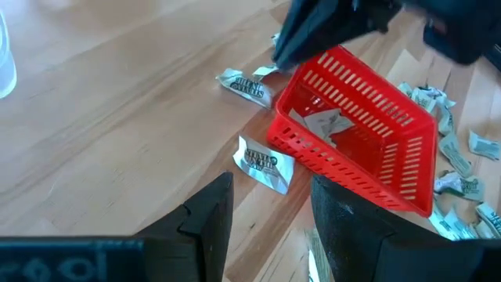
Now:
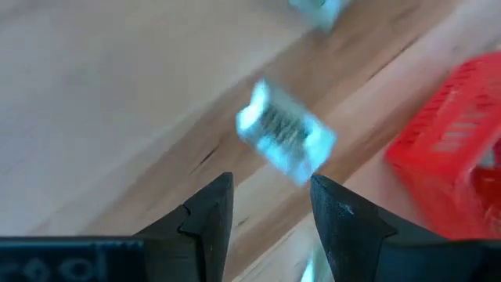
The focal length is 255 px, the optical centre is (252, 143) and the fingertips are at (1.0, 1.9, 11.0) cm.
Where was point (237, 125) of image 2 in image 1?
[235, 161]
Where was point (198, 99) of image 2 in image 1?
[210, 150]
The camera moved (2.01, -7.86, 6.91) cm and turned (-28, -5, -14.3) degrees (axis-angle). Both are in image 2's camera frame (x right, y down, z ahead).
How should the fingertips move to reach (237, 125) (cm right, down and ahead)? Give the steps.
Same point in image 1: (235, 161)
Lens distortion: small
Corrected for the turn = (235, 161) rotated by (28, 5, 14.3) degrees = (269, 29)
Disparity in y = 29 − 125 = -96 px
Pixels from centre = 29 − 143 = -114 px
Depth = (focal length × move down − pixels from centre × move ahead) ÷ disparity = (255 × (-7.86) − (-114) × 6.91) ÷ (-96) = (-2004.3 − (-787.74)) ÷ (-96) = -1216.56 ÷ (-96) = 12.7 cm
Right of the camera = (x − centre x) × depth ÷ focal length = (237 − 252) × 12.7 ÷ 255 = -0.7 cm
Down from the camera = (y − centre y) × depth ÷ focal length = (125 − 143) × 12.7 ÷ 255 = -0.9 cm
From the fingertips = (right, down, depth) − fingertips = (-0.7, -0.9, 12.7) − (1.0, 1.9, 11.0) = (-1.7, -2.8, 1.7) cm
Would the fingertips close on that exact spot? no
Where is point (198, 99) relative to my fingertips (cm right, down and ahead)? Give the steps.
Same point in image 1: (210, 150)
Lens distortion: small
Corrected for the turn = (210, 150) rotated by (28, 5, 14.3) degrees = (246, 9)
Disparity in y = 9 − 99 = -90 px
Pixels from centre = 9 − 143 = -134 px
Depth = (focal length × move down − pixels from centre × move ahead) ÷ disparity = (255 × (-7.86) − (-134) × 6.91) ÷ (-90) = (-2004.3 − (-925.94)) ÷ (-90) = -1078.36 ÷ (-90) = 12.0 cm
Right of the camera = (x − centre x) × depth ÷ focal length = (198 − 252) × 12.0 ÷ 255 = -2.5 cm
Down from the camera = (y − centre y) × depth ÷ focal length = (99 − 143) × 12.0 ÷ 255 = -2.1 cm
From the fingertips = (right, down, depth) − fingertips = (-2.5, -2.1, 12.0) − (1.0, 1.9, 11.0) = (-3.5, -4.0, 1.0) cm
Would the fingertips close on that exact spot? no
